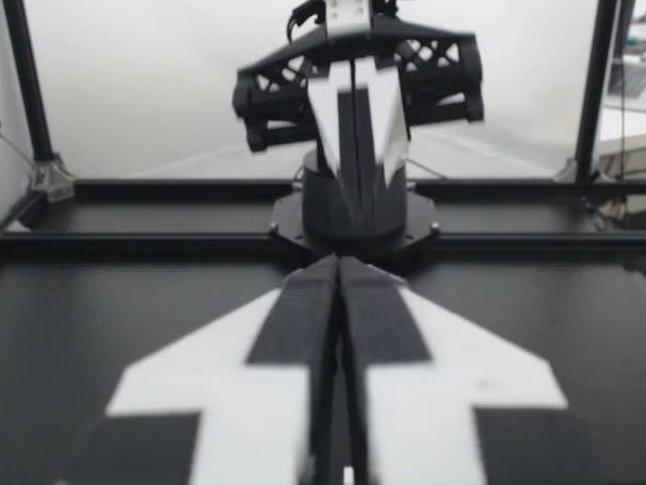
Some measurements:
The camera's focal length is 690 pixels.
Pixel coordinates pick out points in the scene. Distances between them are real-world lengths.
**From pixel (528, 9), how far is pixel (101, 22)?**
distance from pixel (528, 9) to pixel (101, 22) is roughly 539 millimeters

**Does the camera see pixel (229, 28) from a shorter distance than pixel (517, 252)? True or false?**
False

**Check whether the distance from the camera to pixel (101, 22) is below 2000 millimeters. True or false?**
True

